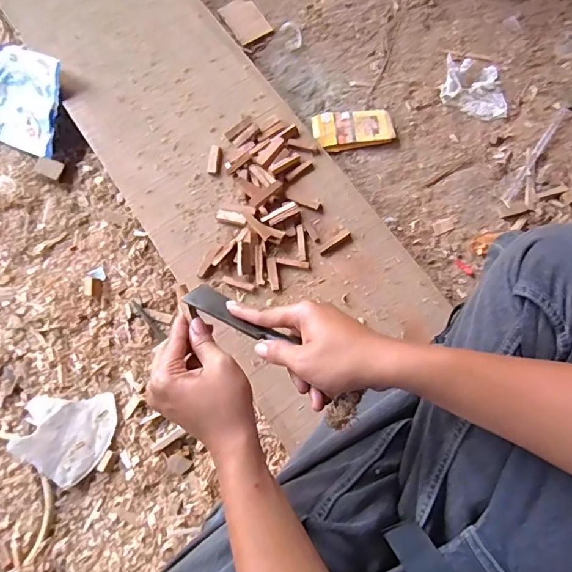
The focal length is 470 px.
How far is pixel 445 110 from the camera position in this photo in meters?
0.717

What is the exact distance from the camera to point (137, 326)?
27.71 inches

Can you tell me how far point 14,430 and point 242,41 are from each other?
0.692m

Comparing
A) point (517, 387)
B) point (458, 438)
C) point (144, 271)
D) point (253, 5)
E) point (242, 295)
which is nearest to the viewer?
point (517, 387)

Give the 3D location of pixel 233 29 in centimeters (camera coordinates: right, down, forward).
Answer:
(-8.9, -44.9, 81.4)

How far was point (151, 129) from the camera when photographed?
0.728 m

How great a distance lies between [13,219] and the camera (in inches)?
31.11

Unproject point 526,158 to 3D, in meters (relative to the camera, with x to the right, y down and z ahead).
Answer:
(0.369, -0.196, 0.681)

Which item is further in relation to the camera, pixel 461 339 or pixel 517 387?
pixel 461 339

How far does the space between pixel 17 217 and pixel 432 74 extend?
70.5 centimetres

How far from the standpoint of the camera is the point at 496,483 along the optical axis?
0.398 meters

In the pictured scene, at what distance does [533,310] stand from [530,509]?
0.533 ft

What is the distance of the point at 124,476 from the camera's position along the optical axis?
2.169 feet

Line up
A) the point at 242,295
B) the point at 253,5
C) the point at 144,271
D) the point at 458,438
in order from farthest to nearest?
1. the point at 253,5
2. the point at 144,271
3. the point at 242,295
4. the point at 458,438

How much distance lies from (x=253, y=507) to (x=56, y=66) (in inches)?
27.98

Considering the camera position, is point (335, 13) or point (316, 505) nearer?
point (316, 505)

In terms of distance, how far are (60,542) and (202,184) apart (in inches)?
19.69

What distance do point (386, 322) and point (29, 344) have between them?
1.672 ft

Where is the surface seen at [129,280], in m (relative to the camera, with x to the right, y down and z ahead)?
(-0.225, -0.011, 0.719)

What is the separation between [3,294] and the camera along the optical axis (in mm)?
753

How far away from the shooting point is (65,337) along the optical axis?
0.720 m

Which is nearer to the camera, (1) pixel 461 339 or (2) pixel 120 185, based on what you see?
(1) pixel 461 339

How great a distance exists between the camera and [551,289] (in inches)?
14.89
